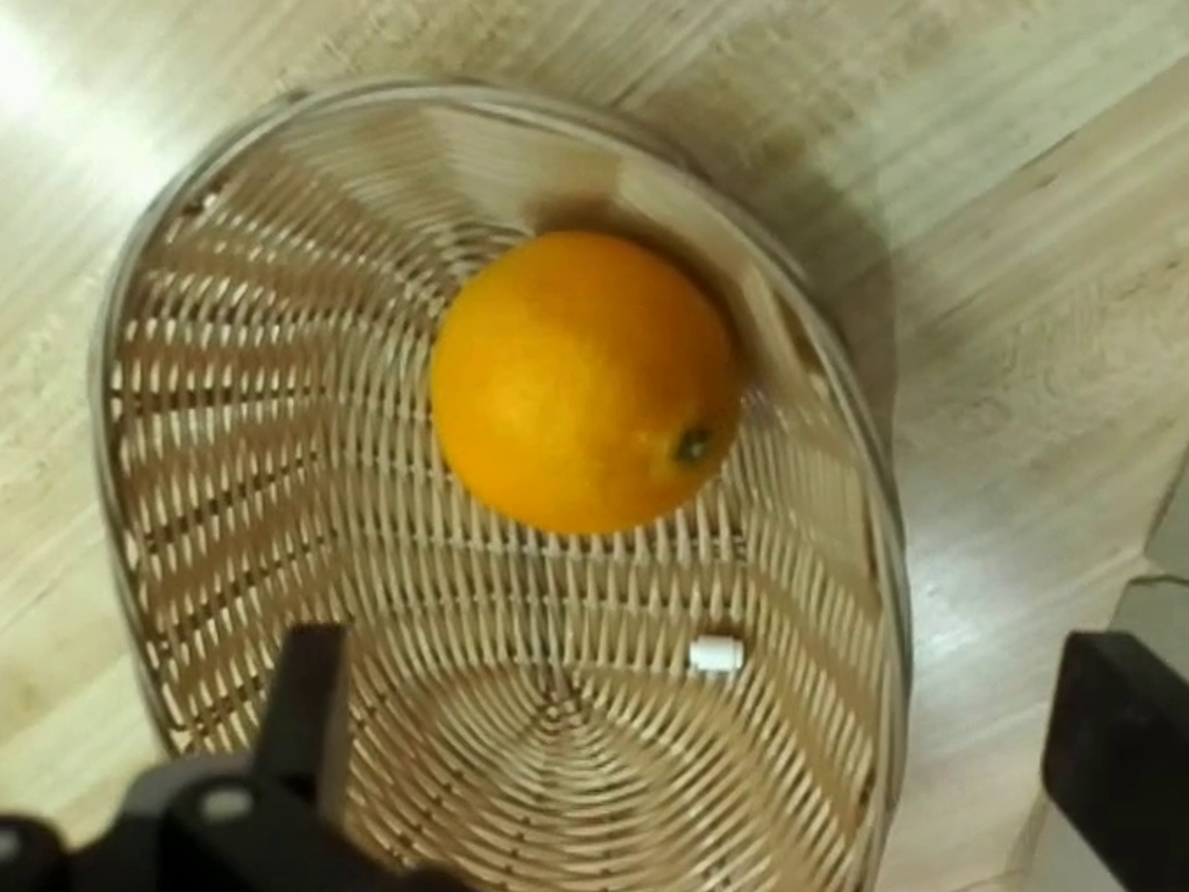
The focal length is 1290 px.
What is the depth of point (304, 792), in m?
0.123
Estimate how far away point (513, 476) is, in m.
0.227
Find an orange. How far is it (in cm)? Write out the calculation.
Pixel: (585, 381)
Endpoints: (434, 345), (738, 421)
Size in the image = sqrt((738 - 434)^2 + (421 - 345)^2) = 313 px
Physical size ≈ 5.6 cm
Depth = focal length * physical size / size in the image = 1290 * 5.6 / 313 = 23.1 cm
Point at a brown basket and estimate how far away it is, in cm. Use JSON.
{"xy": [552, 836], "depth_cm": 32.0}
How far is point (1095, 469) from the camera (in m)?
0.261
